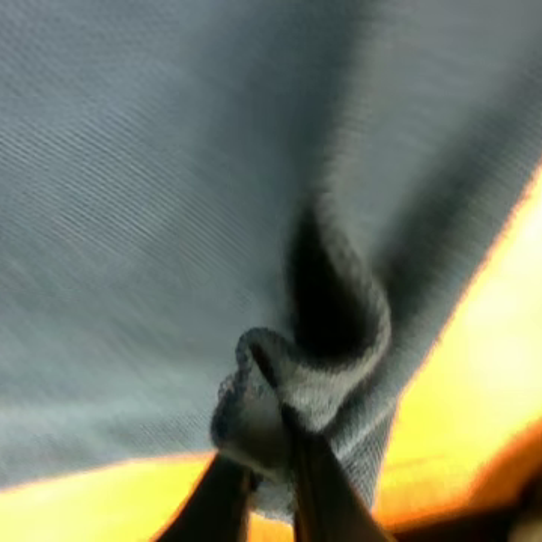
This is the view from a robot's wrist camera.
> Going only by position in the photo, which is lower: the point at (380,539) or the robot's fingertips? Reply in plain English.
In the photo, the point at (380,539) appears lower than the robot's fingertips.
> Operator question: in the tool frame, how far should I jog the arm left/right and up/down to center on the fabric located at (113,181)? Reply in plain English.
Aligning the claw with the fabric located at (113,181) in the gripper's frame takes 0.026 m to the left and 0.051 m up.
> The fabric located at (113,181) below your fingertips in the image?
No.
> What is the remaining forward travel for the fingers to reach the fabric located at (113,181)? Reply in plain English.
Along the tool axis, the fabric located at (113,181) sits beyond the tool tip by 0.007 m.
